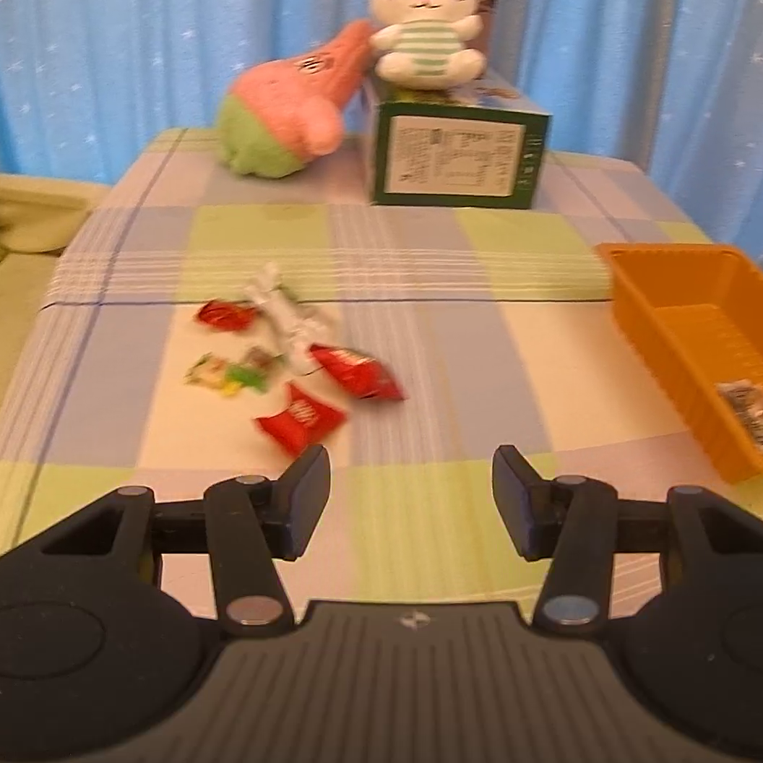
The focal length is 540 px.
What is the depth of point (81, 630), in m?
0.05
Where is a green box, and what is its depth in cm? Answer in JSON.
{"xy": [465, 146], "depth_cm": 59.0}
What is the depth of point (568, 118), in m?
0.93
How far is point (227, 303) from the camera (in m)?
0.44
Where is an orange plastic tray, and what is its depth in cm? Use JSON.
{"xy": [707, 319], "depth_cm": 53.1}
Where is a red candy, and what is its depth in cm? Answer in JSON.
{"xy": [365, 378], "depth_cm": 37.2}
